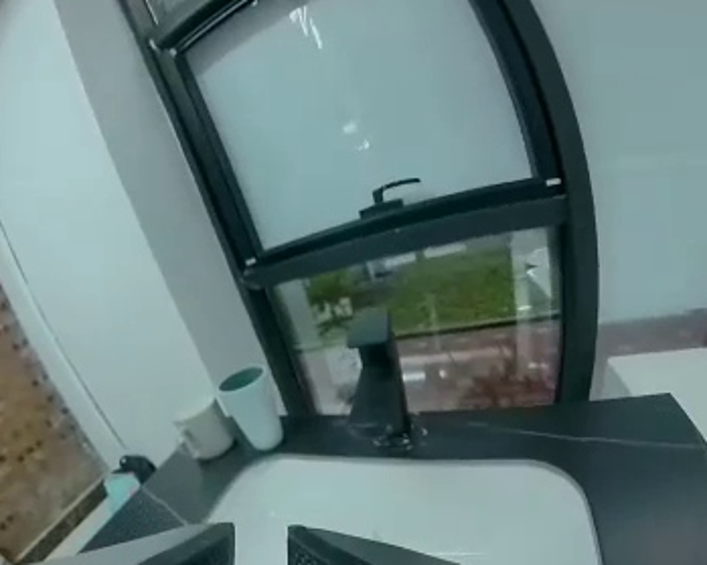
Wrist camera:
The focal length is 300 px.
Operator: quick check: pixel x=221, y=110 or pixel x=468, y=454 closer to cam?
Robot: pixel x=468, y=454
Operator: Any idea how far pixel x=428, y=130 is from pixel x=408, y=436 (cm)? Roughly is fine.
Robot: 88
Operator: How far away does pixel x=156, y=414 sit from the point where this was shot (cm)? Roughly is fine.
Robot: 103
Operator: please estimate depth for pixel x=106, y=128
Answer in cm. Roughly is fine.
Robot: 72
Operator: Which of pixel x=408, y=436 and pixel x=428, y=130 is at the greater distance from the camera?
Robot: pixel x=428, y=130
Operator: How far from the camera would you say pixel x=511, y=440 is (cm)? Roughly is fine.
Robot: 41
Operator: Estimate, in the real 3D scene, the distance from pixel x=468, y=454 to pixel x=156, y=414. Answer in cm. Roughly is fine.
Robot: 123
